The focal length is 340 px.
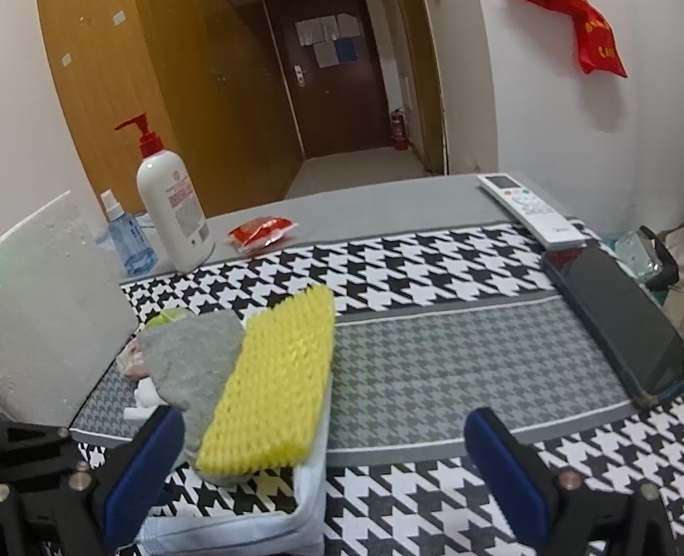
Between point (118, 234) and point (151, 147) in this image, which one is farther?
point (118, 234)

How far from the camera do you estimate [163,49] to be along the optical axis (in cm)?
109.6

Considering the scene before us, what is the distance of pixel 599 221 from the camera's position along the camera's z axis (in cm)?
120.8

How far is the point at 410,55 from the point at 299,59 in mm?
1461

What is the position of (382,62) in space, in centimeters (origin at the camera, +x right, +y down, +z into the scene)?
(46.5, -234.3, 309.8)

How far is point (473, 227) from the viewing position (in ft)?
1.11

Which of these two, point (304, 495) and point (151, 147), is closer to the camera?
point (304, 495)

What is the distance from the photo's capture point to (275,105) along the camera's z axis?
2830 mm

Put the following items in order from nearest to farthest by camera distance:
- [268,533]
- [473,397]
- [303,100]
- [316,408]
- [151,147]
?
[268,533] → [316,408] → [473,397] → [151,147] → [303,100]

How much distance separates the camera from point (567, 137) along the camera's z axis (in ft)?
3.39

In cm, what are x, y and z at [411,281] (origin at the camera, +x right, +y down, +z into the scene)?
(5.9, 0.3, 28.1)

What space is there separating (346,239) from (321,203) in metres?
0.12

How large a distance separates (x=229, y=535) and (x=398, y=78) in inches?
152.10

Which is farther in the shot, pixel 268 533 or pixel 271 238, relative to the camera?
pixel 271 238

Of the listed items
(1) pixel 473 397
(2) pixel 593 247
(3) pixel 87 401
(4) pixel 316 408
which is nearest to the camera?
(4) pixel 316 408

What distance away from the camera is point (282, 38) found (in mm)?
2948

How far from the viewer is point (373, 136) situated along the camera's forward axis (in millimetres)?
3594

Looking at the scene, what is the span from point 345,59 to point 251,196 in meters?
2.21

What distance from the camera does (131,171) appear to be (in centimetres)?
131.0

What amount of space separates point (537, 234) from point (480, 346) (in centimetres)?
15.3

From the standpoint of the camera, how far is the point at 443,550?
0.11 m

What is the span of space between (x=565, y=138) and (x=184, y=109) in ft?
5.37

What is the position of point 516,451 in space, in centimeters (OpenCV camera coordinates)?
(5.0, 4.7, 7.7)
